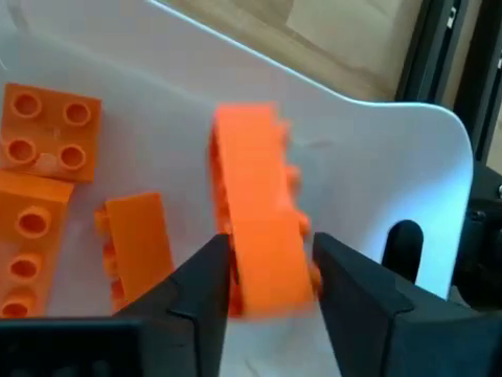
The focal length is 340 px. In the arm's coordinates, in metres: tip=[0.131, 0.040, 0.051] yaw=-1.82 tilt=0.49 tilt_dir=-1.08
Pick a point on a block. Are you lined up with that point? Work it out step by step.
Block: at (260, 220)
Spot straight below the gripper: (275, 248)
Offset right in the image ≈ -0.009 m
Offset up in the image ≈ 0.010 m
Image right, in the arm's axes = (cos(yaw), sin(yaw)) = (cos(-1.82), sin(-1.82)) = (-0.247, -0.969)
Image up, in the arm's axes = (-sin(yaw), cos(yaw)) = (0.969, -0.247)
Move = offset right · image right + offset up · image up = -0.009 · (-0.247, -0.969) + 0.010 · (0.969, -0.247) = (0.012, 0.006) m
Target = tip + move = (0.131, 0.040) + (0.012, 0.006) = (0.143, 0.046) m
Length of the move = √(0.012² + 0.006²) = 0.013 m
Lined up (within 0.02 m)? 0.013 < 0.02, so yes
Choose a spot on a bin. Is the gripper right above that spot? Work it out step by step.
Bin: at (362, 147)
Spot straight below the gripper: (275, 248)
Offset right in the image ≈ 0.068 m
Offset up in the image ≈ 0.038 m
Image right, in the arm's axes = (cos(yaw), sin(yaw)) = (cos(-1.82), sin(-1.82)) = (-0.247, -0.969)
Image up, in the arm's axes = (-sin(yaw), cos(yaw)) = (0.969, -0.247)
Move = offset right · image right + offset up · image up = 0.068 · (-0.247, -0.969) + 0.038 · (0.969, -0.247) = (0.020, -0.075) m
Target = tip + move = (0.131, 0.040) + (0.020, -0.075) = (0.151, -0.035) m
Length of the move = √(0.020² + (-0.075)²) = 0.078 m
Lined up (within 0.02 m)? 0.078 ≥ 0.02, so no
